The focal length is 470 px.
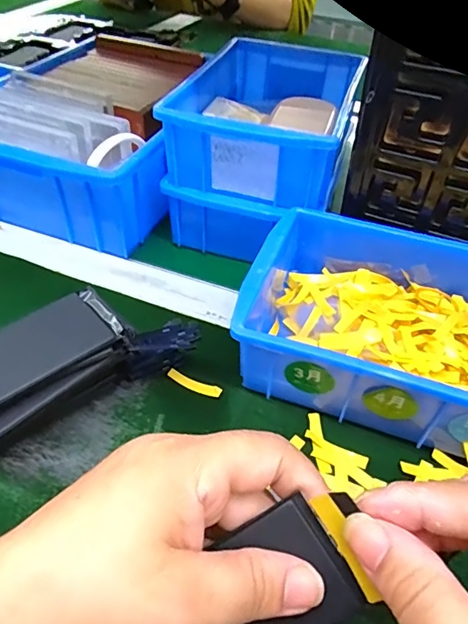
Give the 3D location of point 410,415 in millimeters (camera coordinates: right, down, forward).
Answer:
(99, 58, 261)

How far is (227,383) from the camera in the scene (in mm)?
306

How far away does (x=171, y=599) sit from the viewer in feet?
0.414

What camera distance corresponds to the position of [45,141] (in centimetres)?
38.0

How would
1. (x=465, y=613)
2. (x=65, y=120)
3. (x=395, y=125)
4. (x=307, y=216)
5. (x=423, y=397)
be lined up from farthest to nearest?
1. (x=65, y=120)
2. (x=307, y=216)
3. (x=395, y=125)
4. (x=423, y=397)
5. (x=465, y=613)

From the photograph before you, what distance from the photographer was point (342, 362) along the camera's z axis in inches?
9.80

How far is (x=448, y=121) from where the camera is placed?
0.273 meters

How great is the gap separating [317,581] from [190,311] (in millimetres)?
230

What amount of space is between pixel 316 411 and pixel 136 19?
999 mm

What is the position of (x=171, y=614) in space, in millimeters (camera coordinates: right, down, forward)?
(-17, 82, 125)

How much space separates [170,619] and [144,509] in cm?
2.9

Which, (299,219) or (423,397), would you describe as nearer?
(423,397)

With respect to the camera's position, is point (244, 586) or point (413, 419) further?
point (413, 419)

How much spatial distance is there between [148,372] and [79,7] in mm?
1012

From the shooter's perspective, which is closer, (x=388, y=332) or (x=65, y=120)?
(x=388, y=332)

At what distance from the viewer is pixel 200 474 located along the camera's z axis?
0.145 meters

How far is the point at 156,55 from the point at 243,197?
317 millimetres

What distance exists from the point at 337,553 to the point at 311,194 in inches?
9.62

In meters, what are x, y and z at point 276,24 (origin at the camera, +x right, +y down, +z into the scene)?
(0.081, -0.556, 0.899)

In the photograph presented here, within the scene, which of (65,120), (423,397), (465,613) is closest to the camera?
(465,613)

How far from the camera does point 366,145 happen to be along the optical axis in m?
0.299

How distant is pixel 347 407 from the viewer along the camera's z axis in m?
0.279

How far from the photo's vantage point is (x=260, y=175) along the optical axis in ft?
1.110
